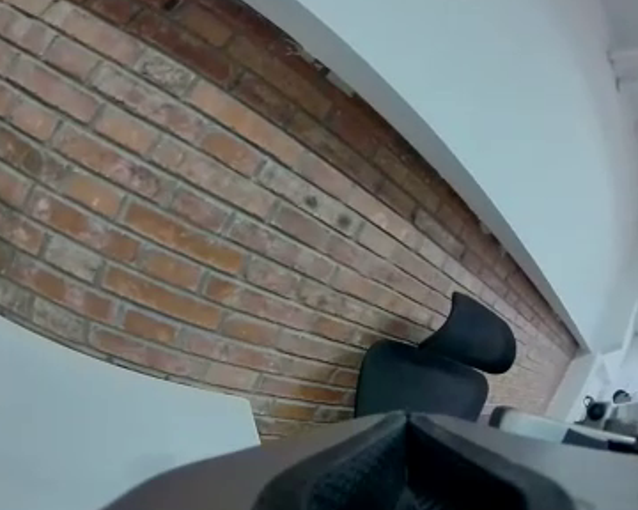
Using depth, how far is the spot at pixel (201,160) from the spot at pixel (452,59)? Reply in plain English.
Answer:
Somewhere around 0.543 m.
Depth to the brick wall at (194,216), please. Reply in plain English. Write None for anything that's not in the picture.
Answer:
Looks like 0.507 m.
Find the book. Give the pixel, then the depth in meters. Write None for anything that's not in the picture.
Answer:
None
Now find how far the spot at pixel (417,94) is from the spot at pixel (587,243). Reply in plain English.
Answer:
Estimated: 1.250 m.
